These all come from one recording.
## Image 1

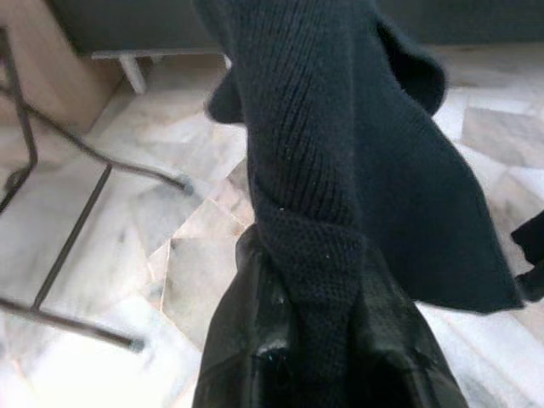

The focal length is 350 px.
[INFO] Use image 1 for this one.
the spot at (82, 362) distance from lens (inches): 31.2
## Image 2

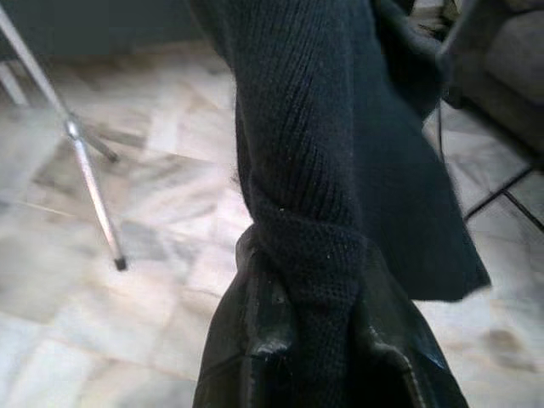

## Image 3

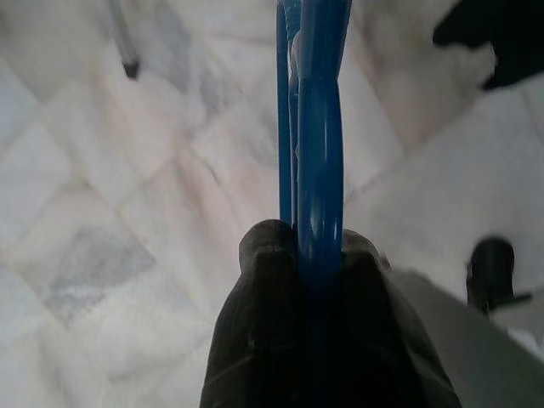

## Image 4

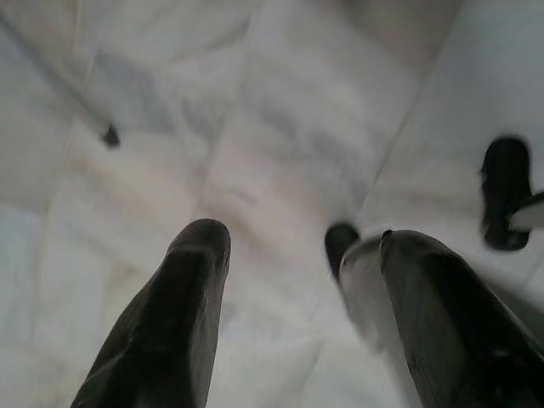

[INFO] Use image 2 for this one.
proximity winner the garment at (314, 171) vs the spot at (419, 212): garment at (314, 171)
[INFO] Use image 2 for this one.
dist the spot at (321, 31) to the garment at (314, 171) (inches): 1.0
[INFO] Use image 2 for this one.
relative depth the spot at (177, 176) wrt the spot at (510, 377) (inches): 13.5
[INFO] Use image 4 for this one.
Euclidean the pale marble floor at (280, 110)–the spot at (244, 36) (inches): 5.6
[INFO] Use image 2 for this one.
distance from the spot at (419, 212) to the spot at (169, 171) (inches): 44.5
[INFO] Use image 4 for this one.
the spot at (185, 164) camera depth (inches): 24.8
